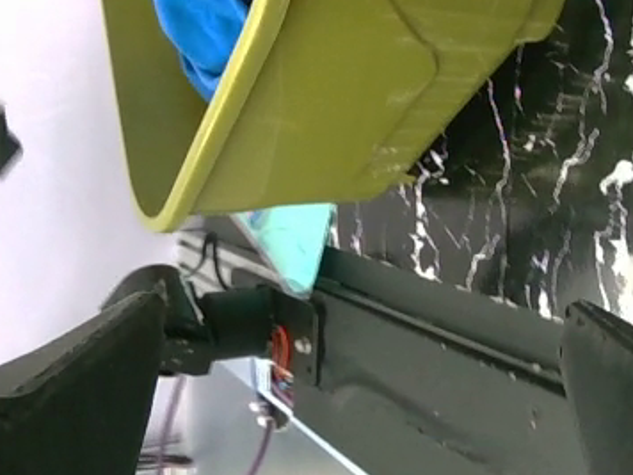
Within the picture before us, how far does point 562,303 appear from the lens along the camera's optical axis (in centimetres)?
35.1

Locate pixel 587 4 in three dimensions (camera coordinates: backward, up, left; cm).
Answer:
(-32.7, 11.4, -13.2)

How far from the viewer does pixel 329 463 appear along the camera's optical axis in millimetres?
579

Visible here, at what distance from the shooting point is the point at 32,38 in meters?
0.807

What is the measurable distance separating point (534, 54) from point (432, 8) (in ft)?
0.315

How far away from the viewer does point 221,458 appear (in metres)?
0.815

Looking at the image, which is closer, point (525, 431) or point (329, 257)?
point (525, 431)

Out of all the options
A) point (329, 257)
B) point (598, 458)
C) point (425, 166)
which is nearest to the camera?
point (598, 458)

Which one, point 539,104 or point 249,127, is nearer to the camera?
point 249,127

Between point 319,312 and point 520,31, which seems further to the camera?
point 319,312

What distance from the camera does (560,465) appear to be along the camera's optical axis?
0.352 metres

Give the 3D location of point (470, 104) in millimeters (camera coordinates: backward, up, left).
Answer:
(-408, 80, -92)

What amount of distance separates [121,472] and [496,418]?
0.308 m

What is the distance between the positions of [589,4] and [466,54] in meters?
0.069

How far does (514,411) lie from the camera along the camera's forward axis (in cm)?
38.3

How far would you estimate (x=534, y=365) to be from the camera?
374 millimetres

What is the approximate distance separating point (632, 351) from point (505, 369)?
297 millimetres

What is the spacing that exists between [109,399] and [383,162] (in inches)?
11.32

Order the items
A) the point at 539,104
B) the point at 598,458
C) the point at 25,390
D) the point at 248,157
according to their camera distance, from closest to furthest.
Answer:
the point at 25,390, the point at 598,458, the point at 248,157, the point at 539,104

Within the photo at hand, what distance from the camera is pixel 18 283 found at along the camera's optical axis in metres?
0.838

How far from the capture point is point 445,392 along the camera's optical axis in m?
0.438

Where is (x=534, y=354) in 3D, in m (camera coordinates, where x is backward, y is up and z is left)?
(-0.374, -0.064, -0.119)

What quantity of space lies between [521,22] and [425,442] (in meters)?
0.272
